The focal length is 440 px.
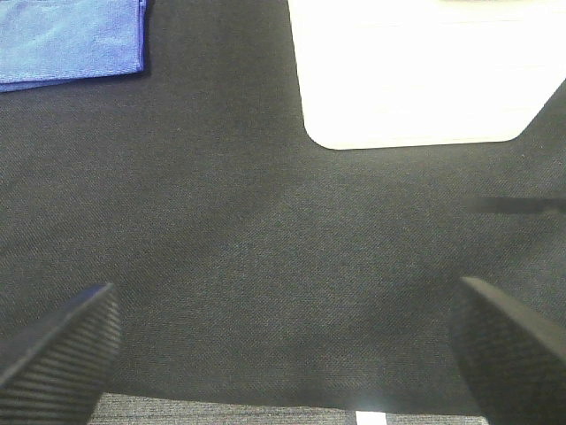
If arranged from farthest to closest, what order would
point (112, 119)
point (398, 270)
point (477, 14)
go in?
point (112, 119) → point (398, 270) → point (477, 14)

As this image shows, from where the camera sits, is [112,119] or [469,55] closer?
[469,55]

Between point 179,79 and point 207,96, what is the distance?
4.1 centimetres

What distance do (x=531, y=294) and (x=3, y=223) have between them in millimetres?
432

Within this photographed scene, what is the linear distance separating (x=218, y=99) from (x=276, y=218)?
157 mm

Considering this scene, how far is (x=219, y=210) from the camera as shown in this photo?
1.266ft

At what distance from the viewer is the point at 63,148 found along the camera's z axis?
1.402 feet

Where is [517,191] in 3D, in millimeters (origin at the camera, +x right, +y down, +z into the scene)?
(206, -5, 391)

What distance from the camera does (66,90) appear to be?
47.1 centimetres

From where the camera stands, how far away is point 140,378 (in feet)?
1.016

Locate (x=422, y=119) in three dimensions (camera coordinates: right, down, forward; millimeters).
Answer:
(121, -67, 385)

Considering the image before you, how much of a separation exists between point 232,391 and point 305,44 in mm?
249

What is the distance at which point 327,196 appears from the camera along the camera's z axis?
39.2 centimetres

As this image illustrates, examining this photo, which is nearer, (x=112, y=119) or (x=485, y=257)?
(x=485, y=257)

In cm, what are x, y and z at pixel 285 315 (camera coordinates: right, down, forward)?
(0.2, 8.9, 33.3)

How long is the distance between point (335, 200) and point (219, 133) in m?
0.135

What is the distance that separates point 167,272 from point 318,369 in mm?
139

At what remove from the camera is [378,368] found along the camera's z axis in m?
0.311

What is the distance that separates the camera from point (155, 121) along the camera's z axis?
0.445 metres

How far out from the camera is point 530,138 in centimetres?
42.5

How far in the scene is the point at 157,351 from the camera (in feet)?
1.050

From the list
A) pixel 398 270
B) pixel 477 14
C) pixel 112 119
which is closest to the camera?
pixel 477 14
